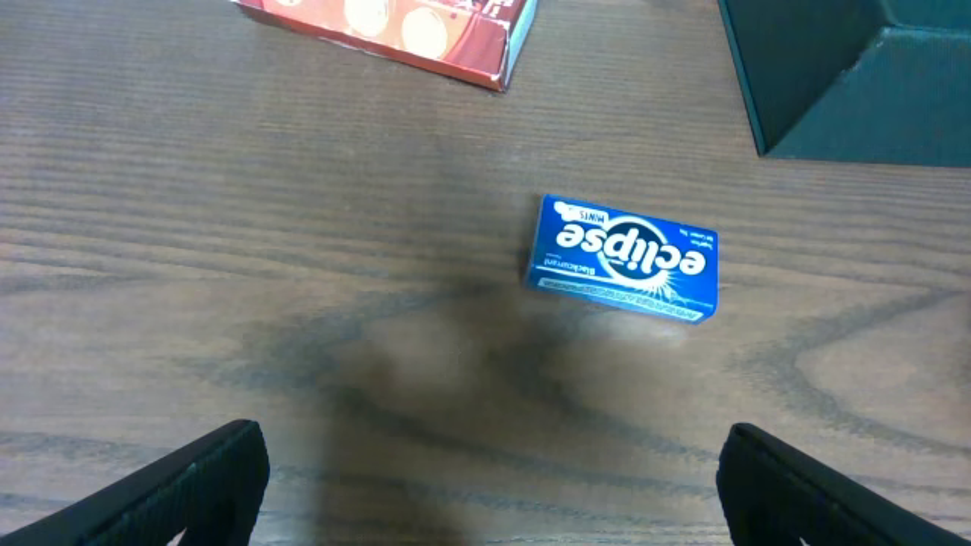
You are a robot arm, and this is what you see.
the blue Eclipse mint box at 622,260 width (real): 3.9 centimeters.
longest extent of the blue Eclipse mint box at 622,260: 7.5 centimeters.
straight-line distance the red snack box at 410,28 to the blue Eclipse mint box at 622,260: 14.5 centimeters.
